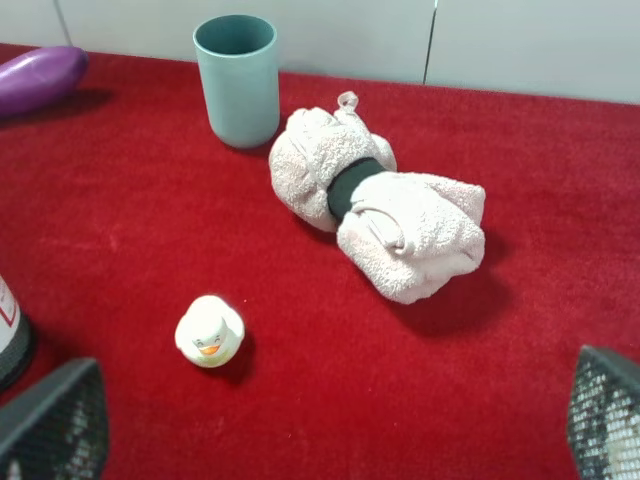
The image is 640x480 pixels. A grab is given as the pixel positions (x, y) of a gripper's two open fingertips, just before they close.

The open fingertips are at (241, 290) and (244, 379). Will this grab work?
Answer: No

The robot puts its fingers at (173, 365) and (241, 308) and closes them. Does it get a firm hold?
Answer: Yes

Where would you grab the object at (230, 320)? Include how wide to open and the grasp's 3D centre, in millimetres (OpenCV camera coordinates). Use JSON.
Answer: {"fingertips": [[162, 351], [258, 325]], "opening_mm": 68, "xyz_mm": [-77, 69, 427]}

